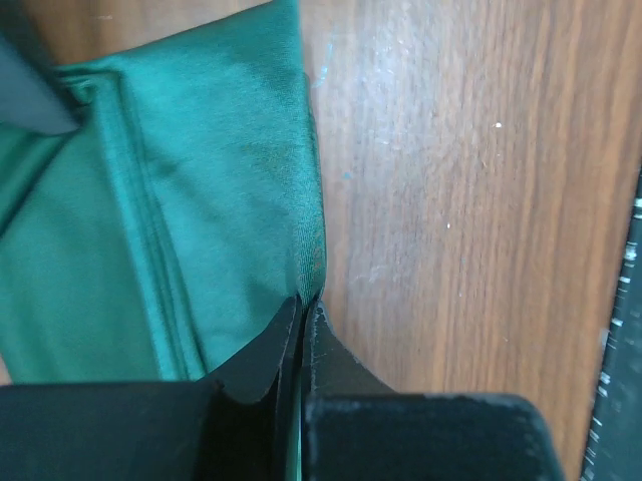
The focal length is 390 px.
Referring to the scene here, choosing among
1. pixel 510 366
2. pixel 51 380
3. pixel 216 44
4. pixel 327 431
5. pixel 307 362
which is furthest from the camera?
pixel 510 366

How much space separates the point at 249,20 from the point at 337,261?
10.6cm

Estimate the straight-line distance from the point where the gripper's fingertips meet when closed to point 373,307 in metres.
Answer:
0.05

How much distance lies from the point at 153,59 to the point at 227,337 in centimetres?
12.0

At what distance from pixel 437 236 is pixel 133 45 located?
0.15m

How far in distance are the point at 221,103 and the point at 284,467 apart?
0.14m

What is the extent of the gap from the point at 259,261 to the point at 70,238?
0.08 meters

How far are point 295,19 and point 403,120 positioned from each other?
6.0 centimetres

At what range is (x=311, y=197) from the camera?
0.547 ft

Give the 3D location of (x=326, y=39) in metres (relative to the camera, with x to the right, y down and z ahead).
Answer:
(0.000, -0.084, 0.160)

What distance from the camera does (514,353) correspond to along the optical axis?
0.20 metres

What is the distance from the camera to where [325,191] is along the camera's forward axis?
0.17m

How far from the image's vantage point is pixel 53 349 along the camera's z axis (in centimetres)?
17.3

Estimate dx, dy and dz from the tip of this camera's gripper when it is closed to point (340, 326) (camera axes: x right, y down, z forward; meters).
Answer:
(0.014, 0.015, 0.040)

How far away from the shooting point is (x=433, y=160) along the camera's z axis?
174 millimetres

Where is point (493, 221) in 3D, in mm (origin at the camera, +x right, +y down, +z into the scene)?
(77, -10, 182)

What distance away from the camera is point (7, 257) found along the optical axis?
16.4 cm

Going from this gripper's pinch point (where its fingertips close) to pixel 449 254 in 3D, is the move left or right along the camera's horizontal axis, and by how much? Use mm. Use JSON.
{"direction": "right", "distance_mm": 66}

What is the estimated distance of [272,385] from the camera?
0.236 feet

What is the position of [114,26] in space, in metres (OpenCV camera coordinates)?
(-0.084, -0.086, 0.153)

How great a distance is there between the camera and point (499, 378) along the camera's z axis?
201mm

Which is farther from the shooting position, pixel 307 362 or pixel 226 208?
pixel 226 208

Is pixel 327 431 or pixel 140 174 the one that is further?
pixel 140 174

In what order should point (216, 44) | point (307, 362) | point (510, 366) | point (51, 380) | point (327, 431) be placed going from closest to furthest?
point (327, 431), point (307, 362), point (216, 44), point (51, 380), point (510, 366)

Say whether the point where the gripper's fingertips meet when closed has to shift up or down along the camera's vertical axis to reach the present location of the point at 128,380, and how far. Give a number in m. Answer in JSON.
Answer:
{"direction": "down", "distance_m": 0.040}

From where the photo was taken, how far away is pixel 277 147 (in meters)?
0.16
